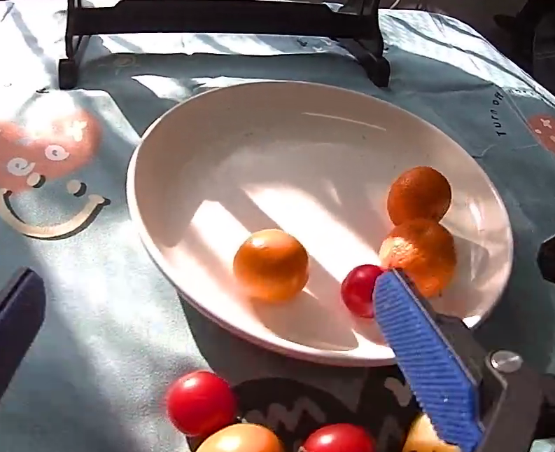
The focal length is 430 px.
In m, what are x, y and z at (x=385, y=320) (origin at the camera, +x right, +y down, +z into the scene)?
(0.030, 0.027, 0.116)

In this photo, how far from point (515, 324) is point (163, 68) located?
0.383 m

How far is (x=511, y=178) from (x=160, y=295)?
1.047 ft

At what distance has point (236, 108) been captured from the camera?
1.094 ft

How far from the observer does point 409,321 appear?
0.102m

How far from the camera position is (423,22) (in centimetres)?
63.2

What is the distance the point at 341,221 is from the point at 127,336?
156mm

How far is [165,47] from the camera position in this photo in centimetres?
44.7

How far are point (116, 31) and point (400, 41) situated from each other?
1.306 ft

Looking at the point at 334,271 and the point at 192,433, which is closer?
the point at 192,433

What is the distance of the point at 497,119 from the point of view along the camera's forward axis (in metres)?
0.429

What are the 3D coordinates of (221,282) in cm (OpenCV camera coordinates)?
(-3.0, 3.1, 23.4)

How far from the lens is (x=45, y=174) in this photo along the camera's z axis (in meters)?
0.268

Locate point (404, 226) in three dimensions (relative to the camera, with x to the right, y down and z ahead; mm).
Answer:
(73, 2, 241)

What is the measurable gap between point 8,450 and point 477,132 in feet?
1.507

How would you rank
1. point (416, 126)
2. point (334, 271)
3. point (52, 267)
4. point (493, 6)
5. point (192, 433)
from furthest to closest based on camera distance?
point (493, 6)
point (416, 126)
point (334, 271)
point (52, 267)
point (192, 433)

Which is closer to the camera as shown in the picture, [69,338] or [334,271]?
[69,338]

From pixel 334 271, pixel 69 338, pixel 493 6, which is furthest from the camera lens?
pixel 493 6

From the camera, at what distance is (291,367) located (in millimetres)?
210

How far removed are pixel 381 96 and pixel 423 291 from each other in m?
0.289

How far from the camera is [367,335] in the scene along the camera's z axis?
22.4 cm

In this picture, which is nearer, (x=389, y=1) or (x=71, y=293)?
(x=71, y=293)

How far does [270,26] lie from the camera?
450 mm
